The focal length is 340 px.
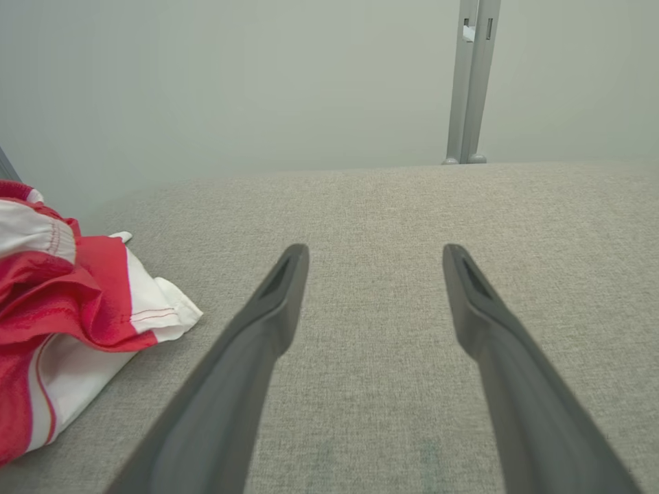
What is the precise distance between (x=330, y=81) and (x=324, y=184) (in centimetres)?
34.3

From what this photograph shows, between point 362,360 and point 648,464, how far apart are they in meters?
0.144

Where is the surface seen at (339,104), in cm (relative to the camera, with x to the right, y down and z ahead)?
(2.0, -28.0, 64.7)

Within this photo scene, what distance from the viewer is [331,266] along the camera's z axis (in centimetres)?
25.9

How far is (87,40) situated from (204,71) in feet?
0.687

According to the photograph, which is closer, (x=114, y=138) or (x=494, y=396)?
(x=494, y=396)

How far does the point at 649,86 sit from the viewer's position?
57.1 centimetres

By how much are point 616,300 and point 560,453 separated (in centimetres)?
21.1

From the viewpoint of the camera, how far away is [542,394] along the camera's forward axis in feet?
0.188

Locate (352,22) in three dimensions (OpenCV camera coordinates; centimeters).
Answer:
(3.9, -39.0, 55.8)

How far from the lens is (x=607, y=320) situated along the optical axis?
188 mm

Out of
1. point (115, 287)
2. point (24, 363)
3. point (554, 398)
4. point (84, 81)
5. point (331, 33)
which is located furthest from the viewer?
point (84, 81)

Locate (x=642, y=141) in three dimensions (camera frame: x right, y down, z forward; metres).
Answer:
(0.682, -0.230, 0.637)

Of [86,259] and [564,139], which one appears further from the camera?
[564,139]

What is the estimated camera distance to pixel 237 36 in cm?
59.0

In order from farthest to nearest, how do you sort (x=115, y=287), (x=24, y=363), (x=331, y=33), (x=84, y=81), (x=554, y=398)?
(x=84, y=81)
(x=331, y=33)
(x=115, y=287)
(x=24, y=363)
(x=554, y=398)

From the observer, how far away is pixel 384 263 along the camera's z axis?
25.4 cm

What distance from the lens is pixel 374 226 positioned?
29.4cm

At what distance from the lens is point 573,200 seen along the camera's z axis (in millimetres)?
295

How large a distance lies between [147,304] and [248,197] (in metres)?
0.182

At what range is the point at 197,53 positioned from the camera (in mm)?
613

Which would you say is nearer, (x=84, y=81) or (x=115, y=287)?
(x=115, y=287)

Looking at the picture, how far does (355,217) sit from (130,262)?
177 mm
